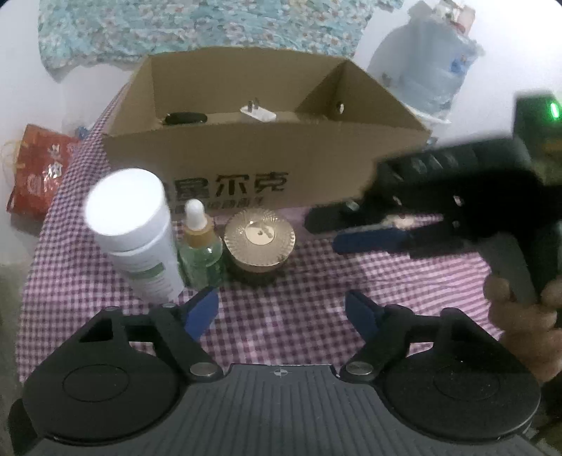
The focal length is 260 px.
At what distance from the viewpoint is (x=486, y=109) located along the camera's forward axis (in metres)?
1.113

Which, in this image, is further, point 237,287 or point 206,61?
point 206,61

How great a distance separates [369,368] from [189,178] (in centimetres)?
19.4

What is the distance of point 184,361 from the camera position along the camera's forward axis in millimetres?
63

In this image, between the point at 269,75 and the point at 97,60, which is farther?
the point at 97,60

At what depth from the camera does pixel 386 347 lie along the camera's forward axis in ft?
0.230

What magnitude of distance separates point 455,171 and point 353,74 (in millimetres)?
326

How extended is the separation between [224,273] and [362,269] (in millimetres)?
133

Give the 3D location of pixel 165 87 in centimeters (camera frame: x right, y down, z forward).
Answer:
(-16.5, -20.5, 31.0)

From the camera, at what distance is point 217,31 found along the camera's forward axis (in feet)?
2.273

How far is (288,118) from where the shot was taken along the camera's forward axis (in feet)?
1.277

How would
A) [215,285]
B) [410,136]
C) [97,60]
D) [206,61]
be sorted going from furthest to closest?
[97,60] > [206,61] > [410,136] > [215,285]

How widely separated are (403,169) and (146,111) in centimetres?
31.1

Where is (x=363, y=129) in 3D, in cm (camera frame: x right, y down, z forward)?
(7.0, -8.8, 20.9)

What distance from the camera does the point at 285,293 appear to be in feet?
0.734

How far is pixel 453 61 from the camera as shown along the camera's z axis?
66.5 cm

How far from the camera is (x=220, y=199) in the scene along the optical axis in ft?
0.789

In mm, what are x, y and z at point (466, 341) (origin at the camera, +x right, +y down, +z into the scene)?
(62, 37, 67)

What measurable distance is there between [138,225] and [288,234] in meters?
0.119

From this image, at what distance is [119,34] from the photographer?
58.7 centimetres

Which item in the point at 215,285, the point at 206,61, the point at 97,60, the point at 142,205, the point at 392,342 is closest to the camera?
the point at 392,342

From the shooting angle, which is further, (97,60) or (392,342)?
(97,60)

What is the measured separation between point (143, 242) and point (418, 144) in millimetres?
265
